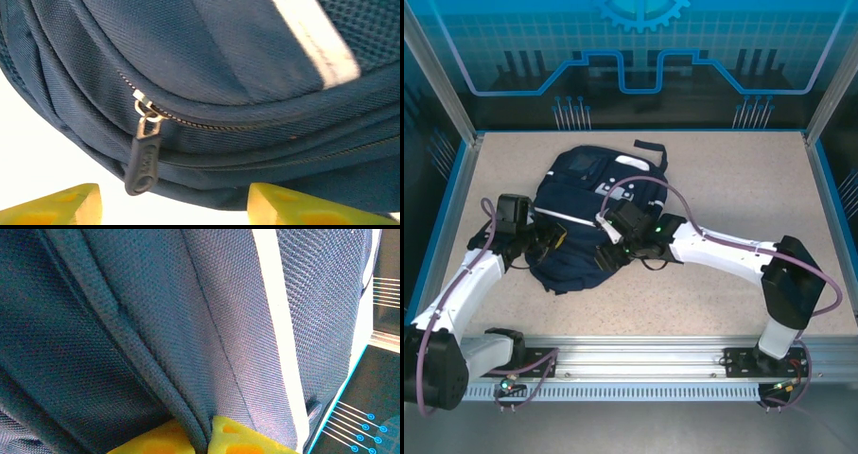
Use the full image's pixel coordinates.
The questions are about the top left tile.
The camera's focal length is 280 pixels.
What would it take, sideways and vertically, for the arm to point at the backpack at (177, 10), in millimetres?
Right by 1mm / up by 56mm
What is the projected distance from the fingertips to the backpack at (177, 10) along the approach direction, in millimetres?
22mm
